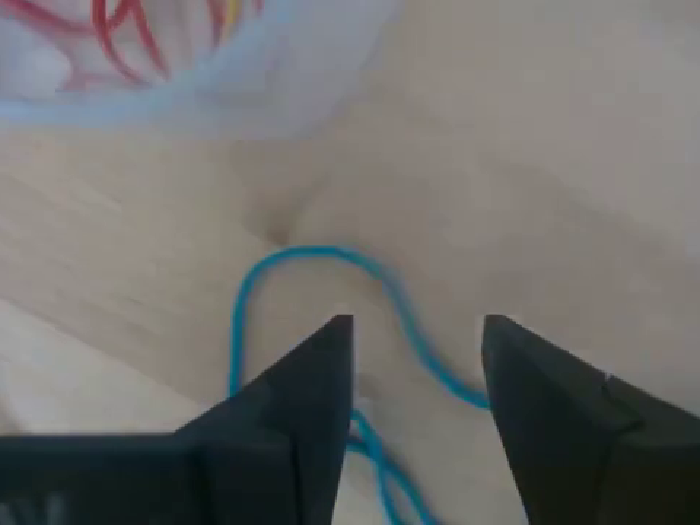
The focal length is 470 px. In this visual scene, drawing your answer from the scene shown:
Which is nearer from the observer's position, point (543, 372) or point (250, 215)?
point (543, 372)

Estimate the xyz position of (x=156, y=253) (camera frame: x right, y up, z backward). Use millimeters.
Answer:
(-48, 2, -122)

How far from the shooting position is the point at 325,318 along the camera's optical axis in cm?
12.1

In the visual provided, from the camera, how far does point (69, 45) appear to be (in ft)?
0.38

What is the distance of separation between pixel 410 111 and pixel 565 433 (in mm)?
78

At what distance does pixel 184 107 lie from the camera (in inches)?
4.58

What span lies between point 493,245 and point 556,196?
0.02 m

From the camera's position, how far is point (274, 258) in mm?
120

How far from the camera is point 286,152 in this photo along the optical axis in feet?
0.38

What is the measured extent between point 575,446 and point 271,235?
0.267 ft

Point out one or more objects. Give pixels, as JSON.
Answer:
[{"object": "blue rubber band", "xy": [312, 251]}]

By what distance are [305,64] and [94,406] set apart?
103 mm

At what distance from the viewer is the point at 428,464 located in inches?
4.90

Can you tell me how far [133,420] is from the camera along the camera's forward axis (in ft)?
0.42

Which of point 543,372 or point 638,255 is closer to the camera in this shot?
point 543,372

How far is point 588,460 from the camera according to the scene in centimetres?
6.4

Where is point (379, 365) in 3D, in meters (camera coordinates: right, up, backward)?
(0.008, -0.026, -0.122)
